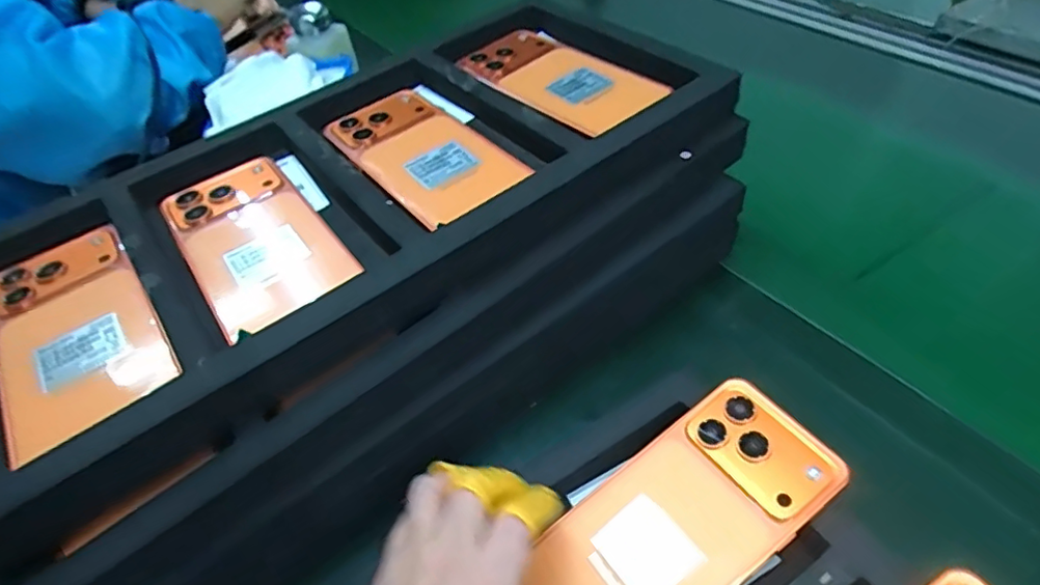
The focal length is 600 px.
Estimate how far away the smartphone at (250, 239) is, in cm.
36.0
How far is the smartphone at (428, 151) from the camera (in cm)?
39.5
